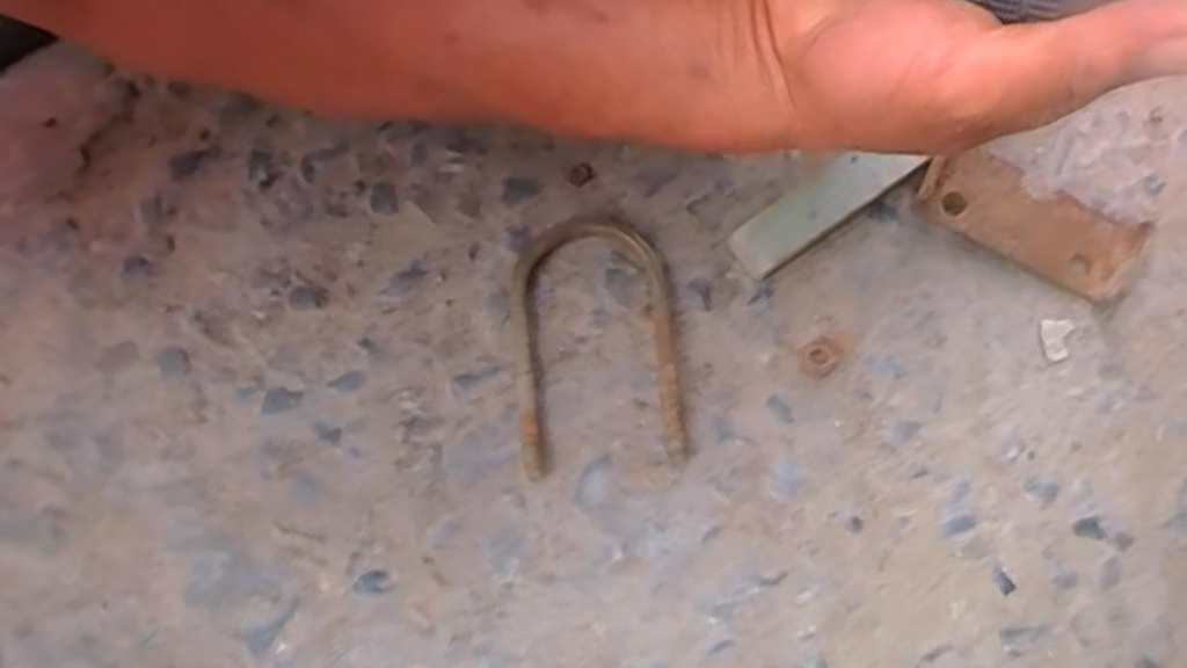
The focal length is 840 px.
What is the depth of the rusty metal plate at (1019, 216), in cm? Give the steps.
Edges: (924, 172), (1135, 266)
Real size ~ 11.4 cm
Size in pixels = sqrt((1135 - 924)**2 + (266 - 172)**2) = 231 px
Depth = focal length * real size / size in pixels = 840 * 11.4 / 231 = 41.5 cm
